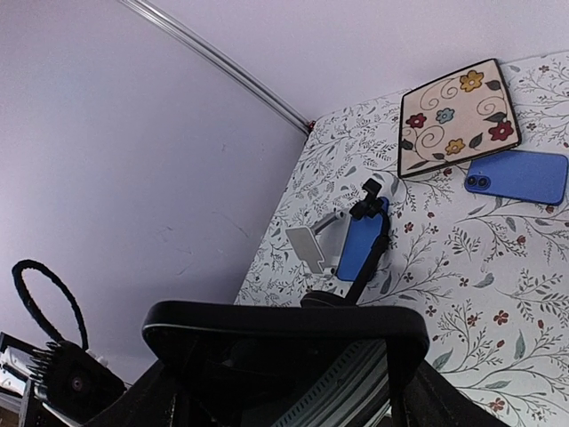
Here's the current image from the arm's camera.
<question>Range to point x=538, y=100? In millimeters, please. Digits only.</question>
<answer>319</answer>
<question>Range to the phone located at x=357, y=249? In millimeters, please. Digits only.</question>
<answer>478</answer>
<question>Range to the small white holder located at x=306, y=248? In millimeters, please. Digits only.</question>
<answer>492</answer>
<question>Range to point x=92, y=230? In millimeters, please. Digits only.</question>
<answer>584</answer>
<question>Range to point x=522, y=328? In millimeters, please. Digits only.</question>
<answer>235</answer>
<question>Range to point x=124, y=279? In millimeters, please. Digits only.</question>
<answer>624</answer>
